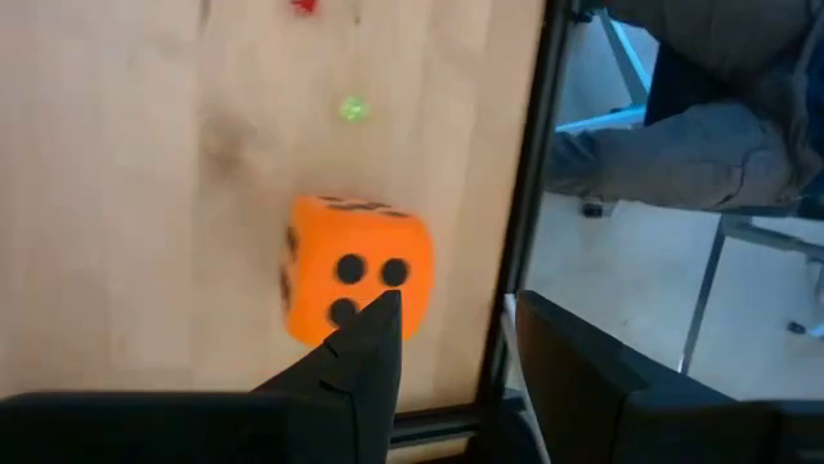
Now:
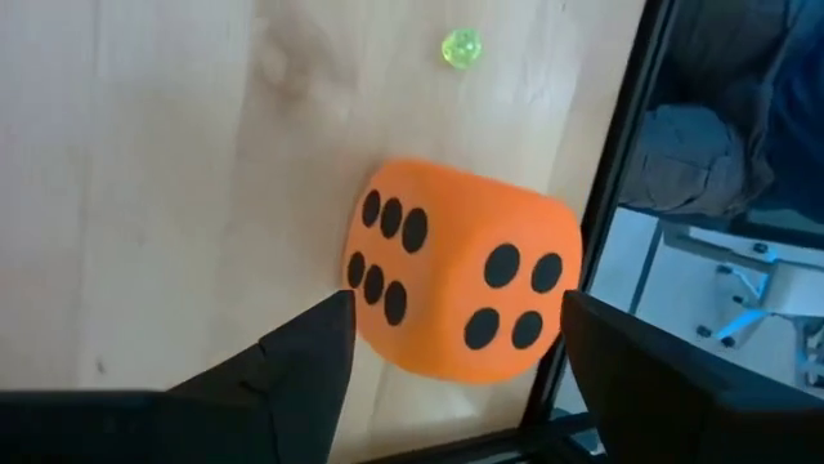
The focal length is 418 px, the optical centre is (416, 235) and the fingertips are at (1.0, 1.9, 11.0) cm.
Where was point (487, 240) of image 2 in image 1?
[331, 255]
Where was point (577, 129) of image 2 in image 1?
[487, 155]
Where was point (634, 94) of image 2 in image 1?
[537, 124]
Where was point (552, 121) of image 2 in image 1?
[453, 150]
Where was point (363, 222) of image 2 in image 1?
[286, 241]
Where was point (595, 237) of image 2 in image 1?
[524, 244]
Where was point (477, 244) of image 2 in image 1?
[323, 258]
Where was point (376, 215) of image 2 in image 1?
[288, 237]
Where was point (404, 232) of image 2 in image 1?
[297, 249]
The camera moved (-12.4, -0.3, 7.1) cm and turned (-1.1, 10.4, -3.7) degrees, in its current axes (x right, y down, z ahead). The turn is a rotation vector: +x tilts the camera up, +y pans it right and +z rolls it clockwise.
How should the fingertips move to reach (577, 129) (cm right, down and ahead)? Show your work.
In image 1: (487, 155)
Lens distortion: small
Without the rotation = (487, 155) rotated by (1.1, -10.4, 3.7) degrees = (416, 150)
Shift in x = 416 - 577 = -161 px
Pixels from centre = 416 - 416 = 0 px
Depth = (focal length · move right - pixels from centre · move ahead) / shift = (418 · (-12.4) - 0 · 7.1) / (-161) = (-5183.2 - 0) / (-161) = -5183.2 / (-161) = 32.2 cm
Right of the camera = (x - centre x) · depth / focal length = (577 - 416) · 32.2 / 418 = 12.4 cm
Down from the camera = (y - centre y) · depth / focal length = (129 - 235) · 32.2 / 418 = -8.2 cm
From the fingertips = (right, down, depth) - fingertips = (12.4, -8.2, 32.2) - (1.0, 1.9, 11.0) = (11.4, -10.1, 21.2) cm
Between the fingers? no
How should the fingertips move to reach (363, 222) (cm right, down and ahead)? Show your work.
In image 1: (286, 241)
Lens distortion: small
Without the rotation = (286, 241) rotated by (1.1, -10.4, 3.7) degrees = (197, 221)
Shift in x = 197 - 363 = -166 px
Pixels from centre = 197 - 416 = -219 px
Depth = (focal length · move right - pixels from centre · move ahead) / shift = (418 · (-12.4) - (-219) · 7.1) / (-166) = (-5183.2 - (-1554.9)) / (-166) = -3628.3 / (-166) = 21.9 cm
Right of the camera = (x - centre x) · depth / focal length = (363 - 416) · 21.9 / 418 = -2.8 cm
Down from the camera = (y - centre y) · depth / focal length = (222 - 235) · 21.9 / 418 = -0.7 cm
From the fingertips = (right, down, depth) - fingertips = (-2.8, -0.7, 21.9) - (1.0, 1.9, 11.0) = (-3.8, -2.6, 10.9) cm
Between the fingers? no
